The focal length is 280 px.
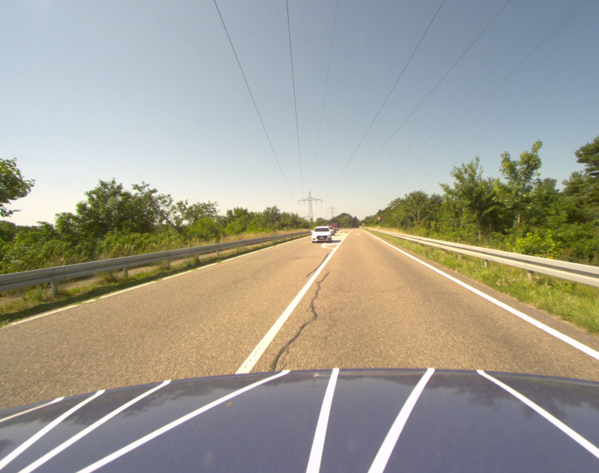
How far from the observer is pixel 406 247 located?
1626 centimetres

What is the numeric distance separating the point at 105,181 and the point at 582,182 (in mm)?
49613

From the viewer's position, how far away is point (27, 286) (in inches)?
257

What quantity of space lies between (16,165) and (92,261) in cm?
509

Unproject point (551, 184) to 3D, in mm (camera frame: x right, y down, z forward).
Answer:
(29032, -5982, 28577)

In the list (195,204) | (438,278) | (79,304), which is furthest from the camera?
(195,204)

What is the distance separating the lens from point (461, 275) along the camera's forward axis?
7.60 metres

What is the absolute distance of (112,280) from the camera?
8699 mm

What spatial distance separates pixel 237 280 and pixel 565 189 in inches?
1635

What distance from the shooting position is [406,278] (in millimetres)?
8106

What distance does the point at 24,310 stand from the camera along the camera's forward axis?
6.46 m

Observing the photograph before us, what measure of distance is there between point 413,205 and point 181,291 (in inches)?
1490

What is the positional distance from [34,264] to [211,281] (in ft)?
19.5

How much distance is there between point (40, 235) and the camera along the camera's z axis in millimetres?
20835

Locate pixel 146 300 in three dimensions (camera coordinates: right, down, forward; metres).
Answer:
(-3.52, 1.51, 7.22)

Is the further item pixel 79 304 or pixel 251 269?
pixel 251 269

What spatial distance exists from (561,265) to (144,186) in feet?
101

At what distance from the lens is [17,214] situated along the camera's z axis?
13.0 metres

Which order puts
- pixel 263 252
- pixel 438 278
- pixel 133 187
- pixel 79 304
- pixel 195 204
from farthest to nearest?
pixel 195 204 > pixel 133 187 > pixel 263 252 > pixel 438 278 > pixel 79 304

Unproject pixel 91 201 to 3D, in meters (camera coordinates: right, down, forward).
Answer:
(-16.84, -2.91, 25.68)

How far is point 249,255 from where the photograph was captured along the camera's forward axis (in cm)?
1666

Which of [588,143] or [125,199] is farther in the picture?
[588,143]

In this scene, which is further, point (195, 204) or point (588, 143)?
point (195, 204)
